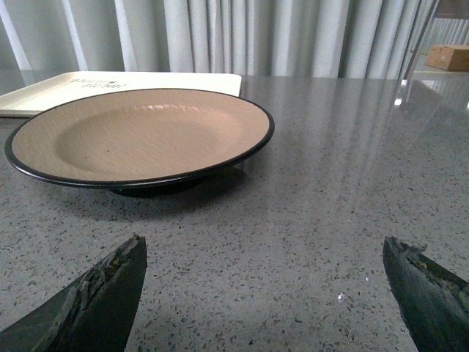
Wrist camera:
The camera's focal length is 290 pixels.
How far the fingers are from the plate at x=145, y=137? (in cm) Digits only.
24.4
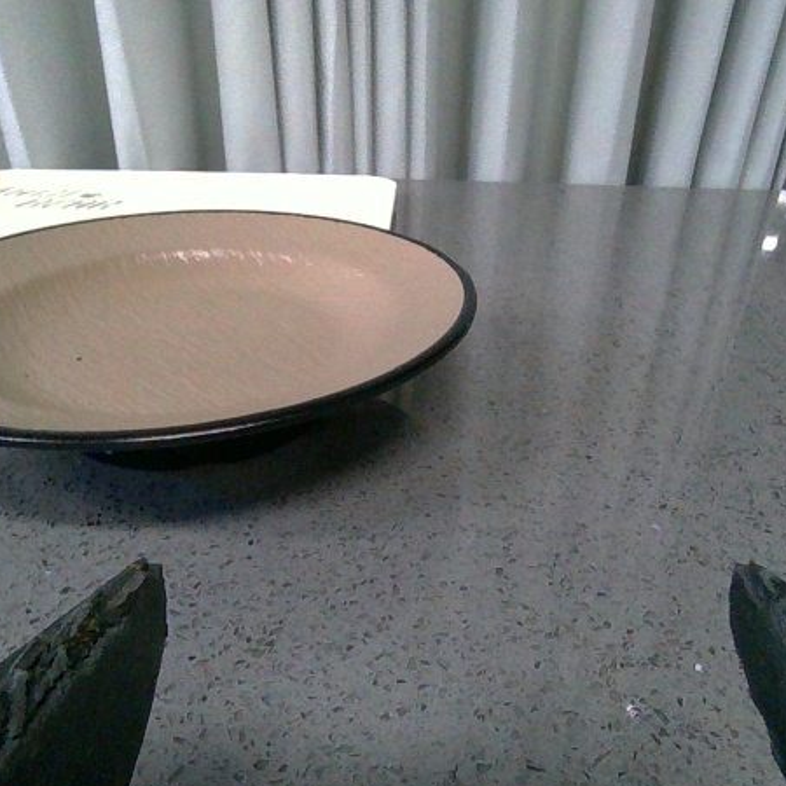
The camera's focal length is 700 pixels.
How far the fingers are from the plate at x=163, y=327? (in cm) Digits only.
24.3
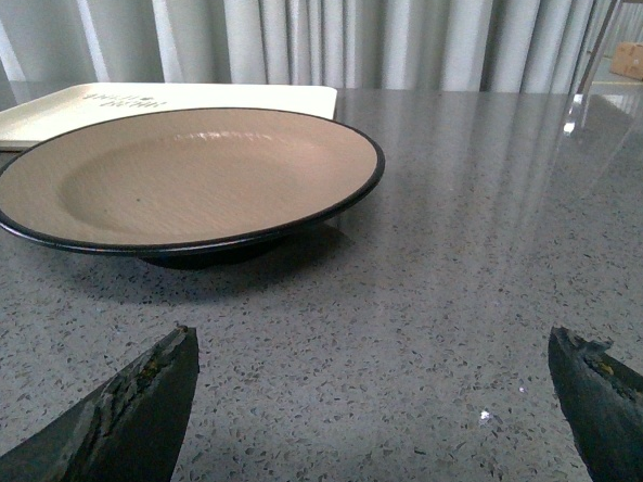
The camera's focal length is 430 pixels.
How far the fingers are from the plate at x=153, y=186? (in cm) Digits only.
24.7
